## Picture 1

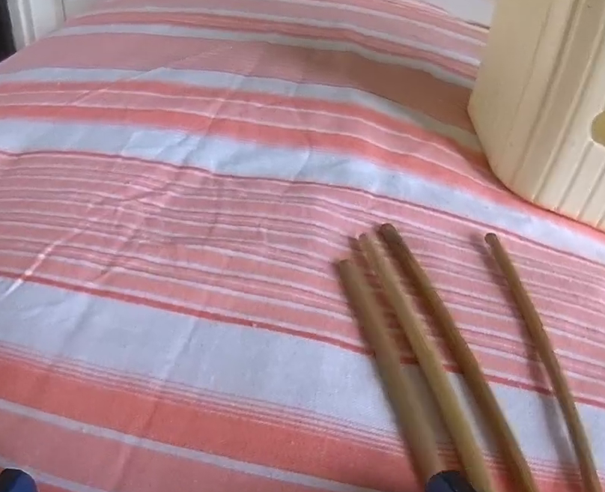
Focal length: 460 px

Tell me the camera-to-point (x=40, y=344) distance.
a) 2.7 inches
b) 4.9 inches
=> b
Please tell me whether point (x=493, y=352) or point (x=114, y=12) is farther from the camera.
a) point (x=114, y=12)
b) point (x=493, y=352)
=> a
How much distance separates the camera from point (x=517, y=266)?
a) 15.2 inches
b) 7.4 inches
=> b
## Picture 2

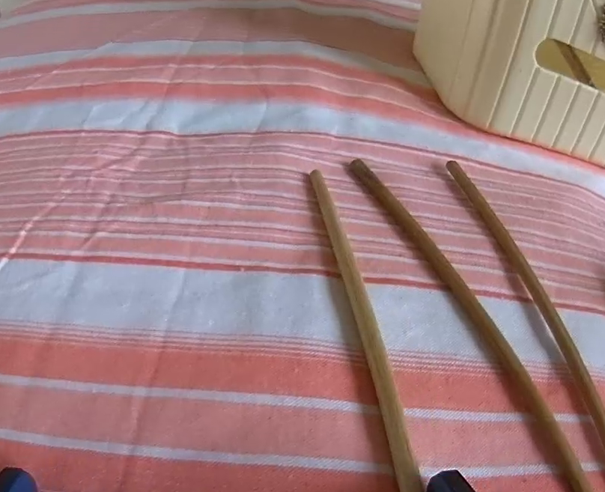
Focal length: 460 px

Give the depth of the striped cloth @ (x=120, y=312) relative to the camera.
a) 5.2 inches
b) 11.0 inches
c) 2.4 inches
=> a
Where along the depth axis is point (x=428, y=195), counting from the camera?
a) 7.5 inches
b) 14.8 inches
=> a
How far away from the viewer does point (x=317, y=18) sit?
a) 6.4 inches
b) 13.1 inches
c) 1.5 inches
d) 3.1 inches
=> b
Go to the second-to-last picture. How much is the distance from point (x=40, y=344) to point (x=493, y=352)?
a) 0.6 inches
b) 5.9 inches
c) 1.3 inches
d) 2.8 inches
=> b
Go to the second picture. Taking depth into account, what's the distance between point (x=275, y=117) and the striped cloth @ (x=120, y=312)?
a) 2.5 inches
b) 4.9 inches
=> b
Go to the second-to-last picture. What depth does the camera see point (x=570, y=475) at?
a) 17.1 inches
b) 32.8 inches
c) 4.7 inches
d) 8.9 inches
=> c
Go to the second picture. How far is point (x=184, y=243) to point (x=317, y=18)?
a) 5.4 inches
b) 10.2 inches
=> b
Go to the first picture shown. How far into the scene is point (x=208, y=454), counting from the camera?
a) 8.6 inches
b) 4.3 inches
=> b
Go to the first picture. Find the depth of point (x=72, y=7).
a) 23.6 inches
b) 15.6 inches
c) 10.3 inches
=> a
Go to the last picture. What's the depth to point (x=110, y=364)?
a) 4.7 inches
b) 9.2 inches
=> a
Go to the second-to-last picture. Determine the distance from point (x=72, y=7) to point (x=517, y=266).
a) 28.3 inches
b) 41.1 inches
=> a
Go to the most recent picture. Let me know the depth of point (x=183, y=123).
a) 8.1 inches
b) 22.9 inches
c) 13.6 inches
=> a
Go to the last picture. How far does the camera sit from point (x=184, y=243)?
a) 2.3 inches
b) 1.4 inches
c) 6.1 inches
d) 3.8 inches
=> c
